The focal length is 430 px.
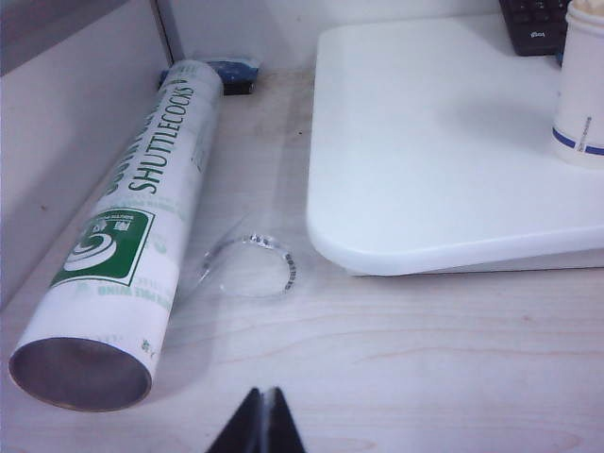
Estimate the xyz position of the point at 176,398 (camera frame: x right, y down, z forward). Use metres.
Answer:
(-0.073, 0.094, 0.237)

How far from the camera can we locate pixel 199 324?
10.87 inches

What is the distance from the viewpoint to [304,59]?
2.053 feet

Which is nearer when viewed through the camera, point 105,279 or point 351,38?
point 105,279

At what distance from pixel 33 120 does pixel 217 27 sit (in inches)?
13.41

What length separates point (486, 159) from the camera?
0.950 ft

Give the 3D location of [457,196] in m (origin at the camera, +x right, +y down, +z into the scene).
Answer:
(0.090, -0.019, 0.263)

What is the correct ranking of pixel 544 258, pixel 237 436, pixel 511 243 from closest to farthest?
1. pixel 237 436
2. pixel 511 243
3. pixel 544 258

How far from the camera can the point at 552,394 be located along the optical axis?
221 millimetres

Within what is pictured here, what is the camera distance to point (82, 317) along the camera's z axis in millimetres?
205

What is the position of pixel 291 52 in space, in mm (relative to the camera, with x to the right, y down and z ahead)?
(-27, -254, 621)

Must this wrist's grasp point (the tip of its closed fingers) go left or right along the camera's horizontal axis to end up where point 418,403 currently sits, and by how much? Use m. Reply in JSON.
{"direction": "right", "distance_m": 0.066}

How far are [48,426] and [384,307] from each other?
201mm

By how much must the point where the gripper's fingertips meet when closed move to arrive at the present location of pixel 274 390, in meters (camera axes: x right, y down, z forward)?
(-0.010, 0.051, 0.141)

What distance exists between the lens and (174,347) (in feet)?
0.865

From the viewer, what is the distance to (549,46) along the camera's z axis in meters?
0.410

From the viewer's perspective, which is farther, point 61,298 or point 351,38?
point 351,38

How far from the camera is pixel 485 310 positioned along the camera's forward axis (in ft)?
0.870

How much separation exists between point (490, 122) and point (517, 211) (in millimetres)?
108

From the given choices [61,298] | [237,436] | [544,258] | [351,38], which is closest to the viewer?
[237,436]

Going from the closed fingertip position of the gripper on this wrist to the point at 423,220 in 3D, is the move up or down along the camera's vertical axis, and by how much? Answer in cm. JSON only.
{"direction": "up", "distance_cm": 4.2}

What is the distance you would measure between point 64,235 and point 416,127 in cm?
30.6

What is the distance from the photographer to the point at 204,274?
0.311 metres

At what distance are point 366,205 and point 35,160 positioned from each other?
27.1cm

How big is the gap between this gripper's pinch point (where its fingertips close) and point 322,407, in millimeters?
144

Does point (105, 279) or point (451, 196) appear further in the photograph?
point (451, 196)

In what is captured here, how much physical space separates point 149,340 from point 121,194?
0.106m
